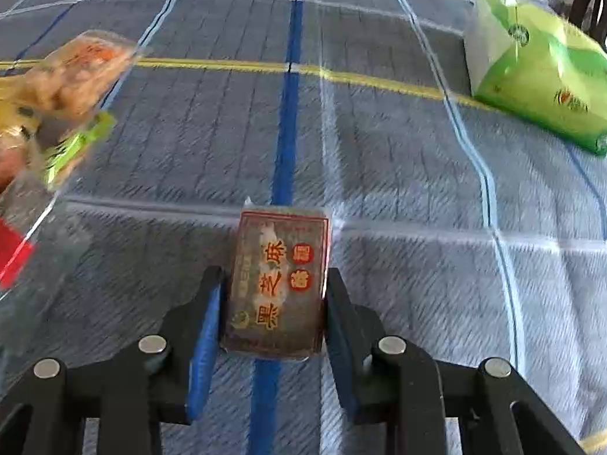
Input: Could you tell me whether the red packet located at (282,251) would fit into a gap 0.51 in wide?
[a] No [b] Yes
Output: [a]
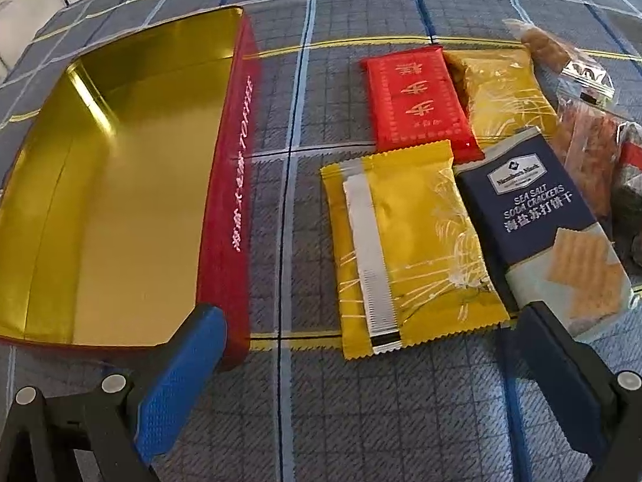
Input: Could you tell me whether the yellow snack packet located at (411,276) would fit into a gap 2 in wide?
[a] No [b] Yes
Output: [a]
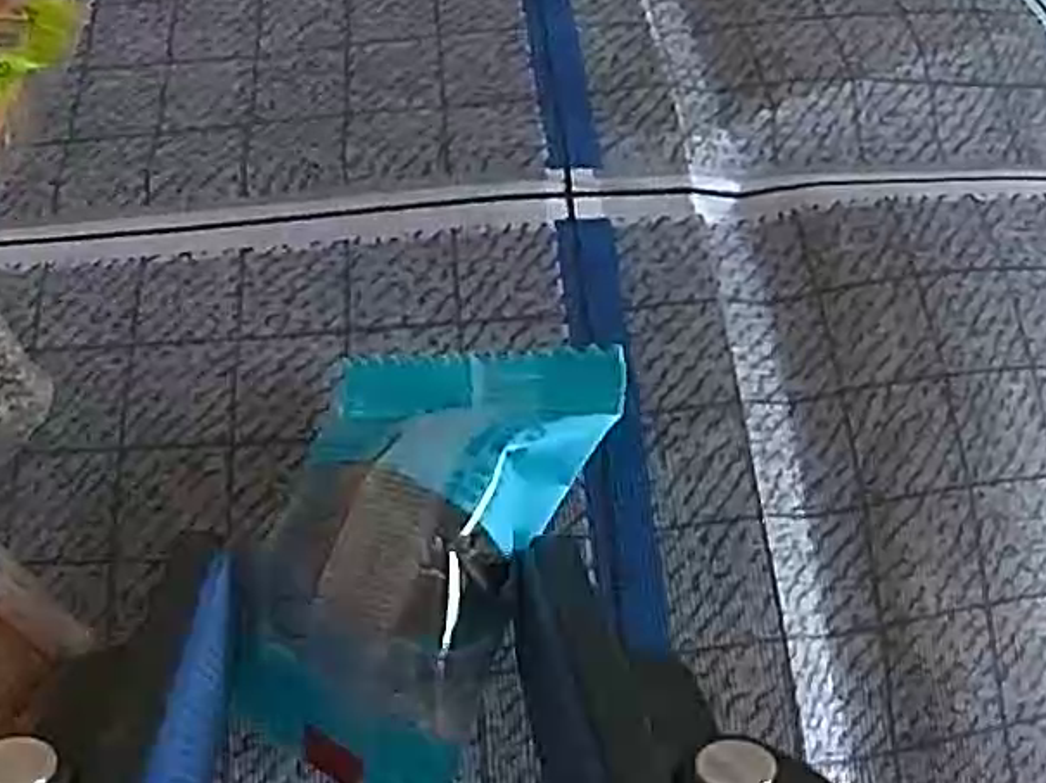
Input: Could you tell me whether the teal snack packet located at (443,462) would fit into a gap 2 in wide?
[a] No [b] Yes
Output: [b]
